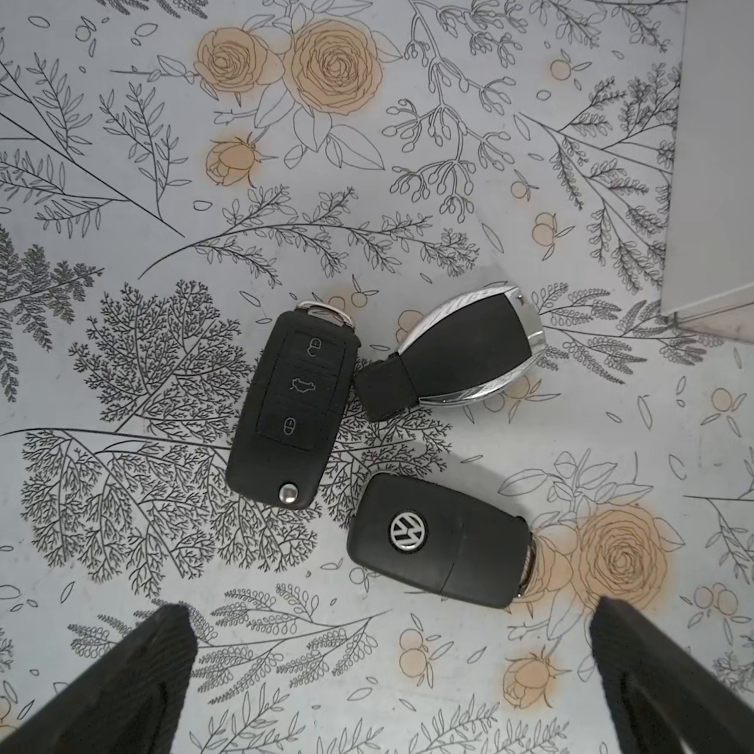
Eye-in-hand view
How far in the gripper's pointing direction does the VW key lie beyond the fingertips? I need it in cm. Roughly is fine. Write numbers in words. Four centimetres
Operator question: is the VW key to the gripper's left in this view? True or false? False
